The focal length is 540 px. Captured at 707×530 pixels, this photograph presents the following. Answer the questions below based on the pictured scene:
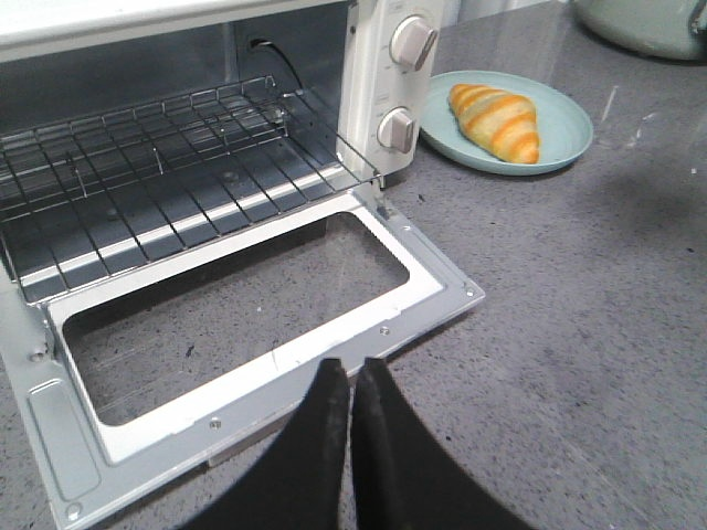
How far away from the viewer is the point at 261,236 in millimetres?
409

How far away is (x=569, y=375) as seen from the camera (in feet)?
1.270

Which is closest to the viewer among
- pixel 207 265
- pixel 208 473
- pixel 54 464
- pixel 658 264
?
pixel 54 464

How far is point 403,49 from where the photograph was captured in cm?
40.1

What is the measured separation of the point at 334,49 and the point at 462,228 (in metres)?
0.191

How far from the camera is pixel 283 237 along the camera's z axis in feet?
1.509

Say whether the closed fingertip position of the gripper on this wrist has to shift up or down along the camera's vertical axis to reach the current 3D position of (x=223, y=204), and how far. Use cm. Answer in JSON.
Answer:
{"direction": "up", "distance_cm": 6.2}

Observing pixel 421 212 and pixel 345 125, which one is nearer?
pixel 345 125

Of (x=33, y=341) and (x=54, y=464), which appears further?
(x=33, y=341)

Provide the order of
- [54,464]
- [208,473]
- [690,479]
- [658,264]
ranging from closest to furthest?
[54,464], [208,473], [690,479], [658,264]

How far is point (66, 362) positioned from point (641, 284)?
1.420 feet

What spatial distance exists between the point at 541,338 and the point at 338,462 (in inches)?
14.39

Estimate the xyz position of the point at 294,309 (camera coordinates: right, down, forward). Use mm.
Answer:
(-45, 50, 405)

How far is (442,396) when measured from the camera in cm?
36.5

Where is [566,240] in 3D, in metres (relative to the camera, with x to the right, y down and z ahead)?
(0.191, -0.003, 0.494)

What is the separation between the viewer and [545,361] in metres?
0.394

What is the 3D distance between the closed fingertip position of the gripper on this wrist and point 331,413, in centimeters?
2.9

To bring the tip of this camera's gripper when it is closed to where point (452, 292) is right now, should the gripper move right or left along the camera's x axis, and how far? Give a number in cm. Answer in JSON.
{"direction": "right", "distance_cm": 7.0}

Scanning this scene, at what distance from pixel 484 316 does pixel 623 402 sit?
0.108 m

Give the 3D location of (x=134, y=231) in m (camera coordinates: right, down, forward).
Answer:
(-0.157, -0.009, 0.390)

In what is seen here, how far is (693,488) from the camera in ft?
1.098

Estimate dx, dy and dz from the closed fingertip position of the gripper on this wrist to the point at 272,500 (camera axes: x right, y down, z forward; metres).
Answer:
(-0.009, -0.002, -0.051)

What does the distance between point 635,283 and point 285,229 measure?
29.6 cm

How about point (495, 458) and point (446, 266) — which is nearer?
point (495, 458)

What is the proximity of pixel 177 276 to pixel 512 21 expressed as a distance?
69.0 cm

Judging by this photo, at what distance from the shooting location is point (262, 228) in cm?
41.4

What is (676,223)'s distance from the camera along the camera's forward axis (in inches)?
20.71
